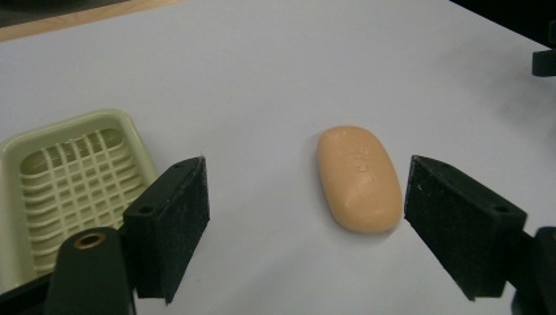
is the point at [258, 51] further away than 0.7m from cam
no
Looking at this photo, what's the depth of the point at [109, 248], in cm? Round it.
6cm
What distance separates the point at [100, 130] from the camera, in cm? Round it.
21cm
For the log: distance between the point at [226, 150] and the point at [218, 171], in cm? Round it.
2cm
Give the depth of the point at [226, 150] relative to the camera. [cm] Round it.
23cm
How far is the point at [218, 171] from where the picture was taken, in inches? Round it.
9in
